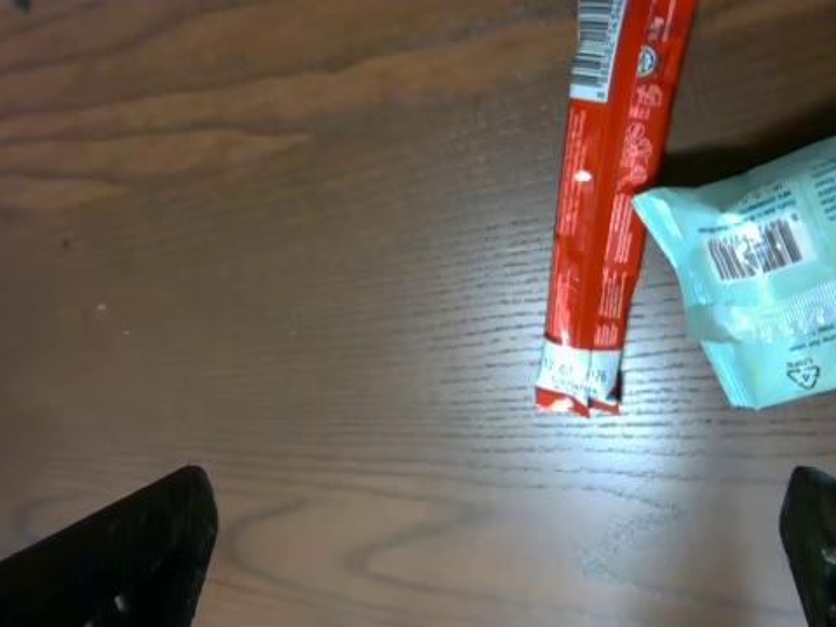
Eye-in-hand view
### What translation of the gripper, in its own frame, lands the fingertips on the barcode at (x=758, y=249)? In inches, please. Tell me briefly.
Should be 2.9 inches to the right, 0.8 inches up and 3.1 inches forward.

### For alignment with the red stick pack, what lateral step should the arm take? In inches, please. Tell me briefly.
1.5 inches to the right.

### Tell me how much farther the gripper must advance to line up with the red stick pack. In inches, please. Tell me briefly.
Still 4.0 inches.

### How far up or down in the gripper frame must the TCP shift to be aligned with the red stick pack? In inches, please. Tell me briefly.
Estimate: 3.0 inches up.

